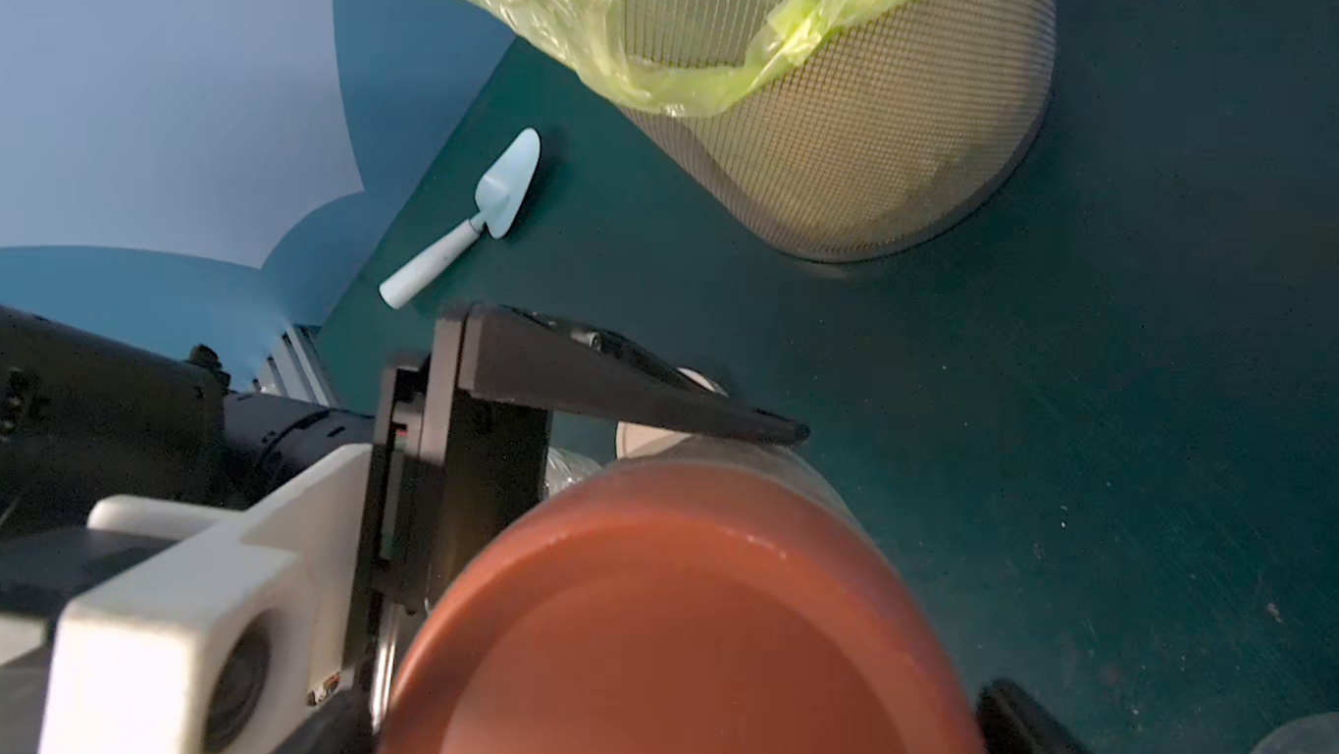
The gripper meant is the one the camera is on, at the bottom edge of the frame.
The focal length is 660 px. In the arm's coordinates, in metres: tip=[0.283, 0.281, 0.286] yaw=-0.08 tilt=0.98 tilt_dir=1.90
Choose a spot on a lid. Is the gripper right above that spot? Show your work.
Lid: at (678, 750)
Going straight down, the gripper lands at: (657, 734)
Error right in the image ~ 0.011 m
Error up in the image ~ 0.000 m
Image right, in the arm's axes = (cos(yaw), sin(yaw)) = (cos(-0.08), sin(-0.08)) = (0.997, -0.080)
Image up, in the arm's axes = (-sin(yaw), cos(yaw)) = (0.080, 0.997)
Move = error right * image right + error up * image up = 0.011 * (0.997, -0.080) + 0.000 * (0.080, 0.997) = (0.011, -0.001) m
New position = tip + move = (0.283, 0.281) + (0.011, -0.001) = (0.294, 0.280) m
Length of the move = sqrt(0.011**2 + (-0.001)**2) = 0.011 m
Lined up (within 0.02 m)? 0.011 < 0.02, so yes
